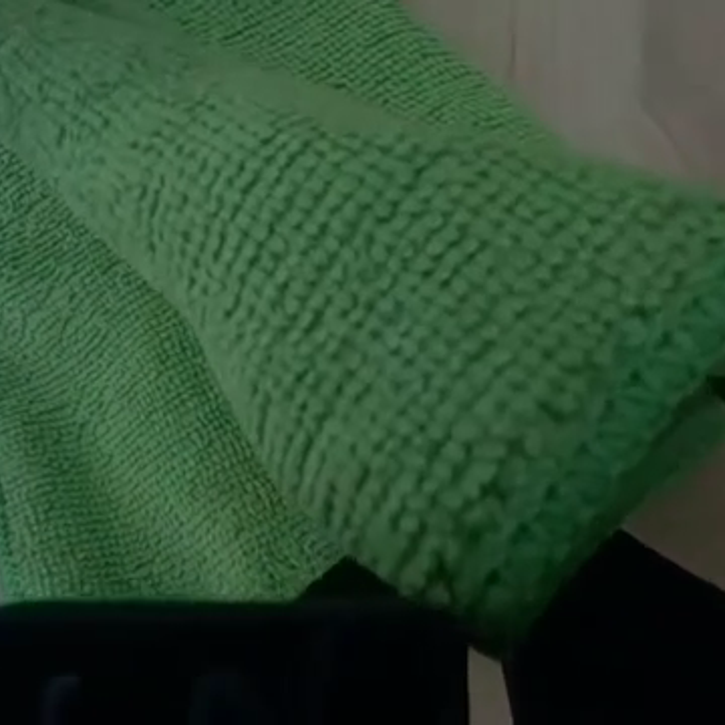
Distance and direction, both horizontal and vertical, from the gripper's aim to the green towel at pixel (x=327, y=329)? 2.2 cm left / 3.2 cm up
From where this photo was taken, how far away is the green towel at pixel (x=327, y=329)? roughly 8.2 cm
